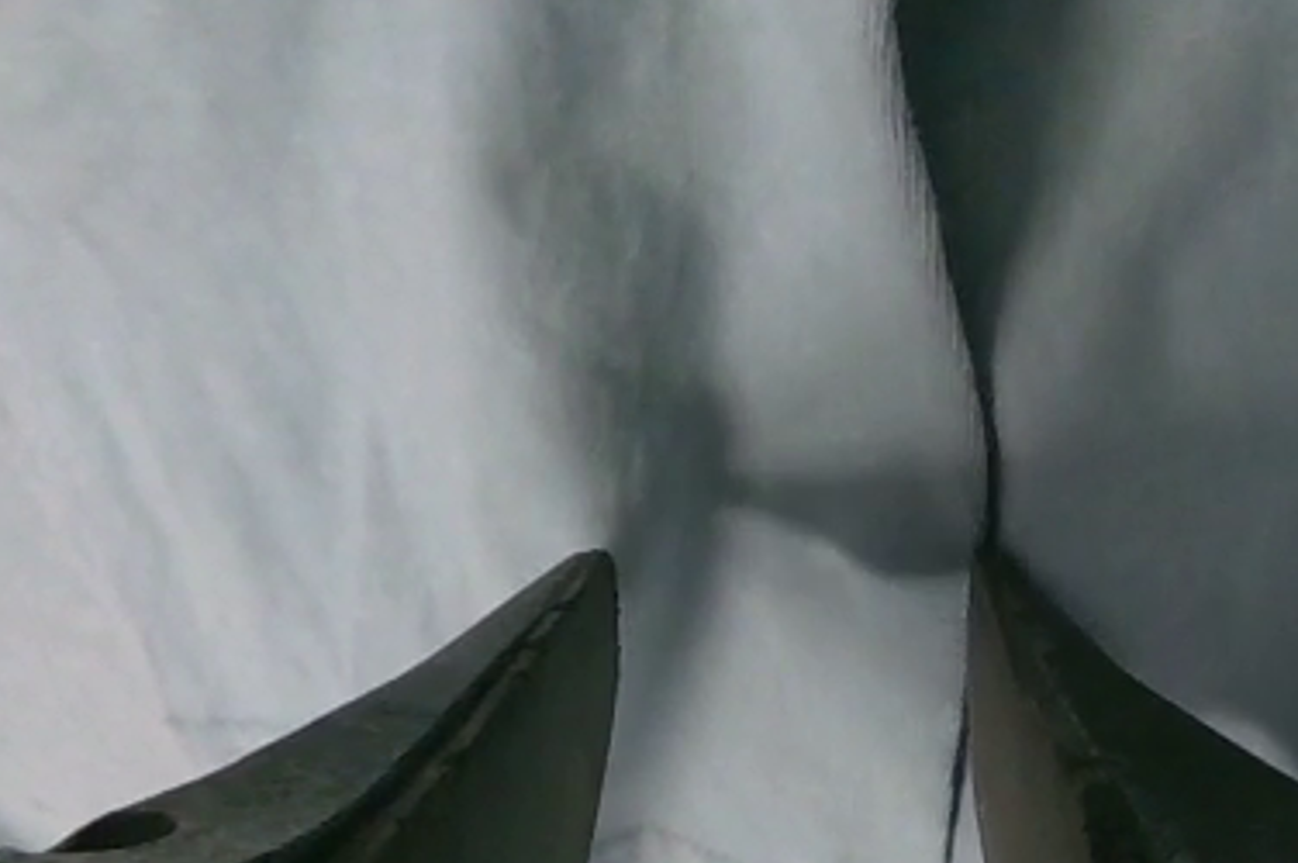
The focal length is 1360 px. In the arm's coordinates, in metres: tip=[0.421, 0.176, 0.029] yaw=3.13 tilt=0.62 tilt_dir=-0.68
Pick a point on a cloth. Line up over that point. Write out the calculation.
Cloth: at (750, 94)
Where the gripper would land: (830, 543)
Gap right in the image: about -0.009 m
Gap up in the image: about 0.052 m
Image right, in the arm's axes = (cos(yaw), sin(yaw)) = (cos(3.13), sin(3.13)) = (-1.000, 0.012)
Image up, in the arm's axes = (-sin(yaw), cos(yaw)) = (-0.012, -1.000)
Move = gap right * image right + gap up * image up = -0.009 * (-1.000, 0.012) + 0.052 * (-0.012, -1.000) = (0.008, -0.052) m
Goal = tip + move = (0.421, 0.176) + (0.008, -0.052) = (0.429, 0.124) m
Length of the move = sqrt(0.008^2 + (-0.052)^2) = 0.053 m
Lined up before the move (within 0.02 m)? 0.053 >= 0.02, so no
